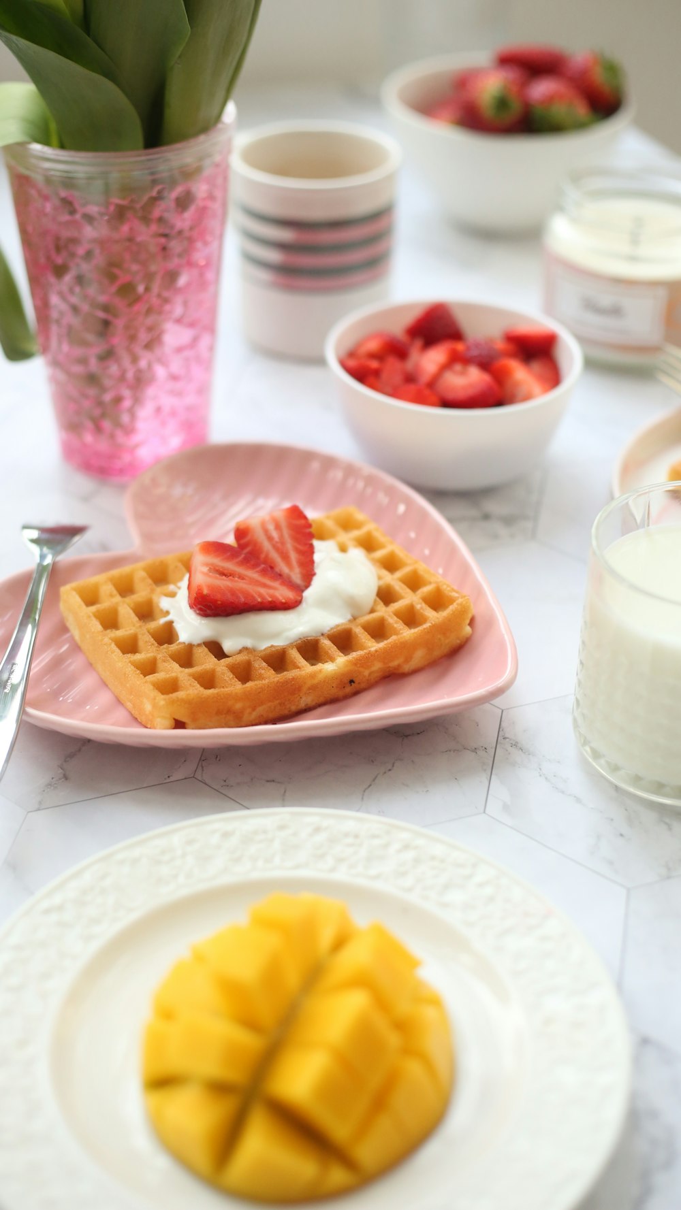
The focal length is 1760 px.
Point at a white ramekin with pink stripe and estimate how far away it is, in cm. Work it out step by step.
Position in the image: (312, 228)
Edge pixels: (292, 356), (329, 124)
Size in pixels = √((329 - 292)² + (356 - 124)²) = 235 px
Actual size ≈ 11.0 cm
Depth = focal length · actual size / size in pixels = 1760 · 11.0 / 235 = 82.4 cm
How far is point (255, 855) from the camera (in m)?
0.54
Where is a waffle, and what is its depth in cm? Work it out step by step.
Position in the image: (268, 672)
Edge pixels: (90, 657), (472, 614)
Size in pixels = √((472 - 90)² + (657 - 614)²) = 384 px
Actual size ≈ 13.4 cm
Depth = focal length · actual size / size in pixels = 1760 · 13.4 / 384 = 61.4 cm
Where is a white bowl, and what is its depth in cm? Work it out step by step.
Position in the image: (485, 158)
Edge pixels: (383, 104), (560, 182)
Size in pixels = √((560 - 383)² + (182 - 104)²) = 193 px
Actual size ≈ 10.0 cm
Depth = focal length · actual size / size in pixels = 1760 · 10.0 / 193 = 91.2 cm
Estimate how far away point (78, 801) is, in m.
0.58
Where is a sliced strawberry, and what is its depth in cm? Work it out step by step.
Position in the image: (235, 582)
Edge pixels: (189, 571), (302, 598)
Size in pixels = √((302 - 189)² + (598 - 571)²) = 116 px
Actual size ≈ 4.0 cm
Depth = focal length · actual size / size in pixels = 1760 · 4.0 / 116 = 60.7 cm
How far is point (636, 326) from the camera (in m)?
0.81
